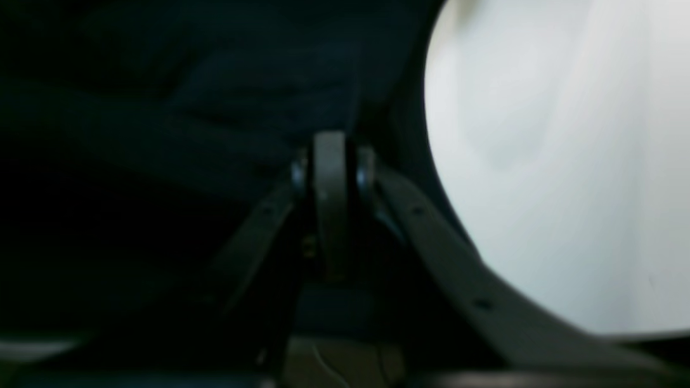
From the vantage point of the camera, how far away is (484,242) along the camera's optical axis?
18.4 cm

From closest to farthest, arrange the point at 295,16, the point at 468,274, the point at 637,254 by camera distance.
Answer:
1. the point at 468,274
2. the point at 295,16
3. the point at 637,254

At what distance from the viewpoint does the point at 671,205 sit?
0.224 meters

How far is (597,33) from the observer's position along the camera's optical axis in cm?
21.4

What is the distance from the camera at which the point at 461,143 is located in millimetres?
183

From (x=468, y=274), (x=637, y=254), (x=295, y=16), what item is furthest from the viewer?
(x=637, y=254)

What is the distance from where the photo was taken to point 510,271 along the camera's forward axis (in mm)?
187

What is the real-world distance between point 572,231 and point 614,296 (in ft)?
0.161

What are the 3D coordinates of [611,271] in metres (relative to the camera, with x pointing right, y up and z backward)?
(0.159, -0.046, -0.207)

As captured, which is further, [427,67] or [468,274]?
[427,67]

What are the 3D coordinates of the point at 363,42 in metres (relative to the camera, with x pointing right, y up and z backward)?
(0.009, 0.073, -0.165)

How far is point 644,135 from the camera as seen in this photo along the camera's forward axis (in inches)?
8.68

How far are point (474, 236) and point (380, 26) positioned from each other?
0.380ft

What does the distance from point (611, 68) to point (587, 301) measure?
145 millimetres

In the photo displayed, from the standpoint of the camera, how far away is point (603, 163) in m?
0.210

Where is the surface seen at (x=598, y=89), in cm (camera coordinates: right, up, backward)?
(15.7, 6.5, -21.2)

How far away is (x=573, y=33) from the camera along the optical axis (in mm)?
208

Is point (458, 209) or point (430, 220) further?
point (458, 209)

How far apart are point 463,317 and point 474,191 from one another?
0.140 m

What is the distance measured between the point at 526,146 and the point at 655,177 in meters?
0.103

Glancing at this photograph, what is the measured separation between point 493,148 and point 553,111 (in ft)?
0.161

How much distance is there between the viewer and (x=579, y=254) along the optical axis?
0.660 feet
